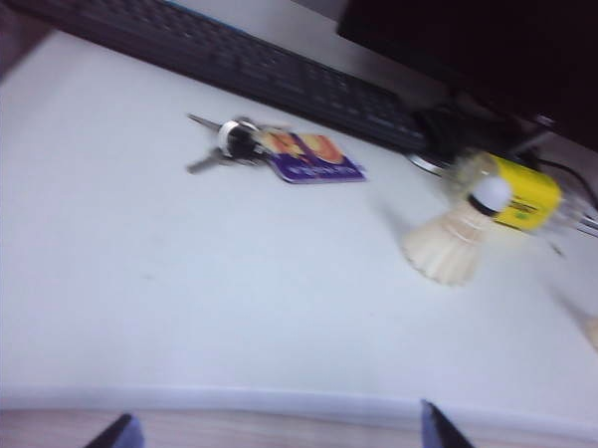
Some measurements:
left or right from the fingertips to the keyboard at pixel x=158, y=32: left
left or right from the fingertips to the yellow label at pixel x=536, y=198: right
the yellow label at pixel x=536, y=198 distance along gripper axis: 36.7 centimeters
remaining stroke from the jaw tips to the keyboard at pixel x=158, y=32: 38.7 centimeters
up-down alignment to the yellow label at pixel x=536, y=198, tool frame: 10.9 centimeters down
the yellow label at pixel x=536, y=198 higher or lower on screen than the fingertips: higher
